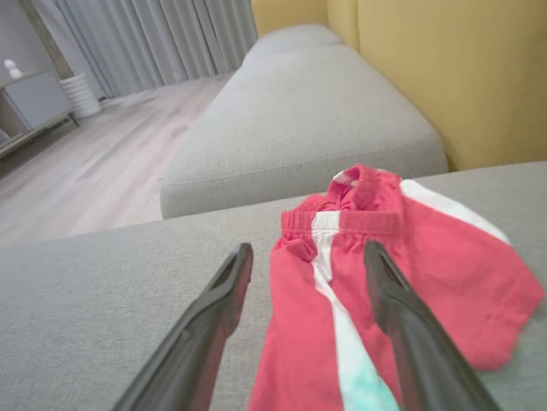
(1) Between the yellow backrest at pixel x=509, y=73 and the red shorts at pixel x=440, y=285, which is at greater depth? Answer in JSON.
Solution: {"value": "yellow backrest"}
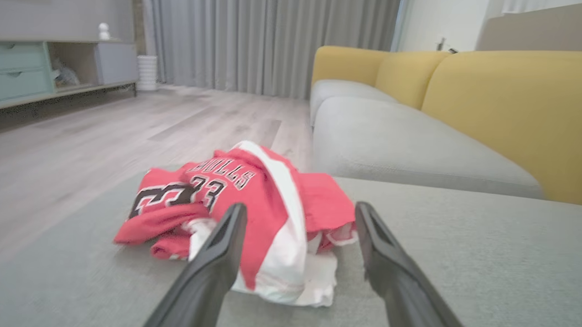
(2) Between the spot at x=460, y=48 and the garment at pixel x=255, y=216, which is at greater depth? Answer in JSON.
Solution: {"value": "spot at x=460, y=48"}
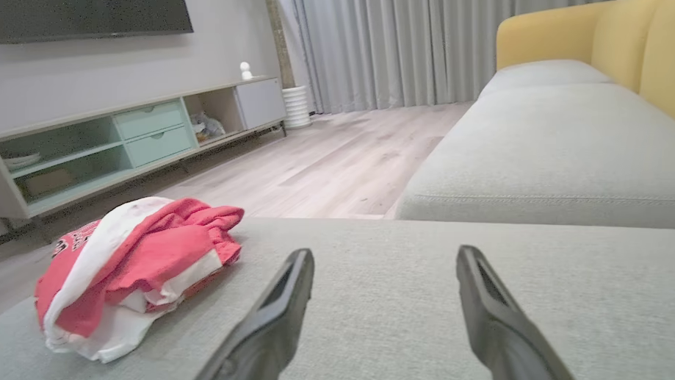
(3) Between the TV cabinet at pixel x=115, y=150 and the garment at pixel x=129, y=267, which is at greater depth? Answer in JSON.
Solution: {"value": "TV cabinet"}
